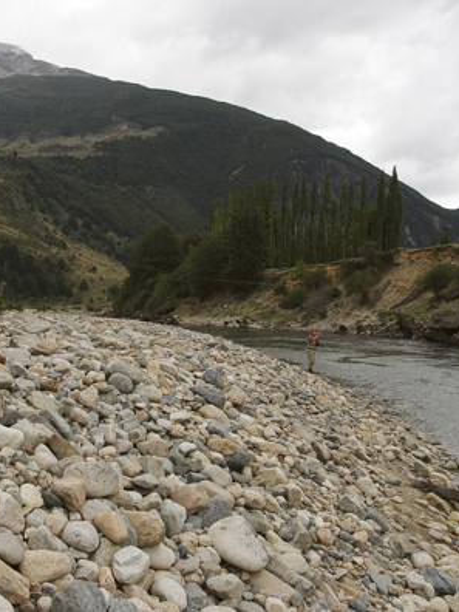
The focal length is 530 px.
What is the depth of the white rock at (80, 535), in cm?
356.1
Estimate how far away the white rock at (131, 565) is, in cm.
346.5
